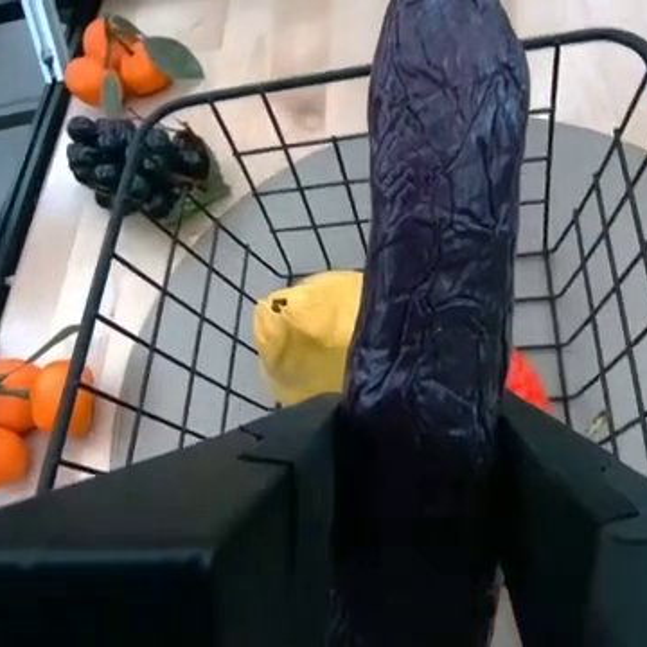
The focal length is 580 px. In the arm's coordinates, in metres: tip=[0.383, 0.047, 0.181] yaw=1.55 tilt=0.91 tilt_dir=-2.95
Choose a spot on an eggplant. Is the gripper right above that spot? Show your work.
Eggplant: pixel (434, 234)
Where the gripper would land: (409, 416)
Gap right in the image ≈ 0.010 m
Gap up in the image ≈ 0.015 m
Image right, in the arm's axes = (cos(yaw), sin(yaw)) = (cos(1.55), sin(1.55)) = (0.021, 1.000)
Image up, in the arm's axes = (-sin(yaw), cos(yaw)) = (-1.000, 0.021)
Move = gap right * image right + gap up * image up = 0.010 * (0.021, 1.000) + 0.015 * (-1.000, 0.021) = (-0.015, 0.010) m
New position = tip + move = (0.383, 0.047) + (-0.015, 0.010) = (0.368, 0.057) m
Distance to move = sqrt((-0.015)^2 + 0.010^2) = 0.018 m
Lined up (within 0.02 m)? 0.018 < 0.02, so yes
